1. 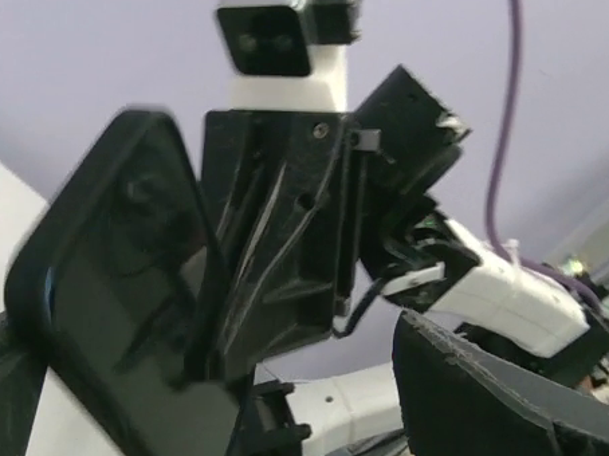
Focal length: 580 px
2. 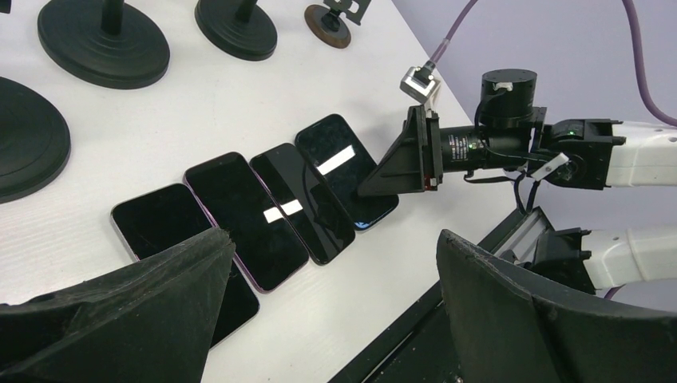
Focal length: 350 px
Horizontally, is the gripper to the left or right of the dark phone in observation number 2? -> Right
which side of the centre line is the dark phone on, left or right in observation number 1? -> Left
